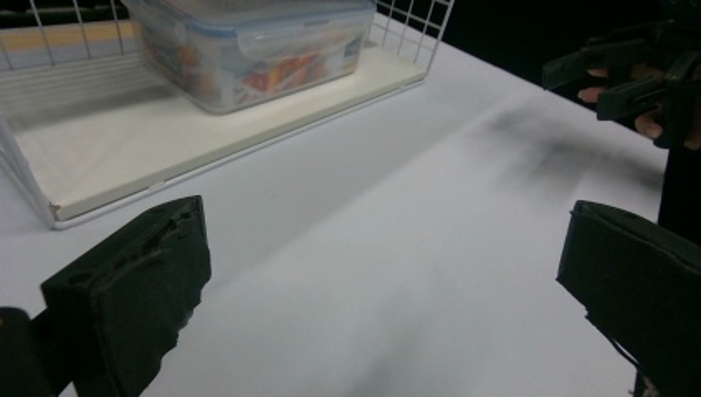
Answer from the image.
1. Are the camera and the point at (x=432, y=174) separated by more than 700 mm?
no
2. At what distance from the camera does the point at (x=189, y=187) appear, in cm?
That's 23.4 cm.
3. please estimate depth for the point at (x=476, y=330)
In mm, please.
Depth: 199 mm.
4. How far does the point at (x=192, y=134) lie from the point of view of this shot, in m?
The depth is 0.252 m.
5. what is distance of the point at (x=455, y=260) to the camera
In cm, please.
I'd estimate 23.4 cm.
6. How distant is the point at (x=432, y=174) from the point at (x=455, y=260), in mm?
The distance is about 91 mm.
